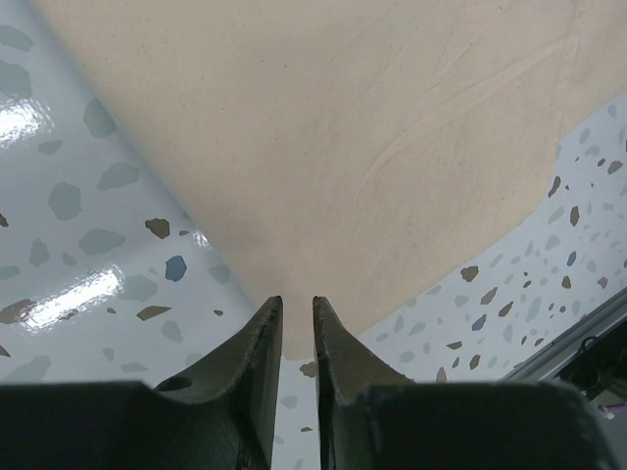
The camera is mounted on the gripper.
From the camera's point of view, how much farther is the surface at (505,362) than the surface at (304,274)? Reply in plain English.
My estimate is 129 millimetres.
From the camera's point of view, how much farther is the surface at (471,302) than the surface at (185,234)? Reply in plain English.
My estimate is 116 millimetres.
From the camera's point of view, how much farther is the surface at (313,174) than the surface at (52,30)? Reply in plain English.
My estimate is 70 millimetres.
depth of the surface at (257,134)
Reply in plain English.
It's 215 millimetres away.
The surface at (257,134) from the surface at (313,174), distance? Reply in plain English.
I get 43 millimetres.
